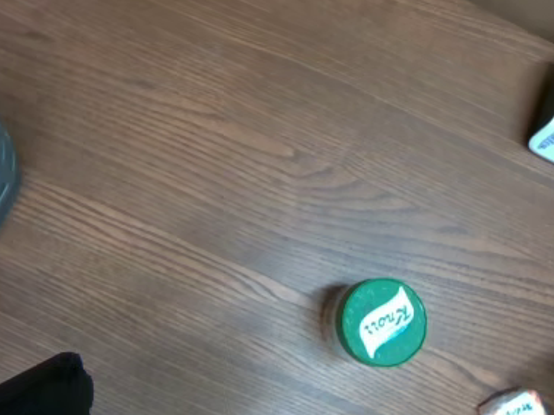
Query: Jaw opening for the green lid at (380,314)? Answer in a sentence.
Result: The width across the green lid at (380,314) works out to 6.7 centimetres.
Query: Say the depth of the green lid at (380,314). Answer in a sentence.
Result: Relative to the camera, the green lid at (380,314) sits at a depth of 34.8 centimetres.
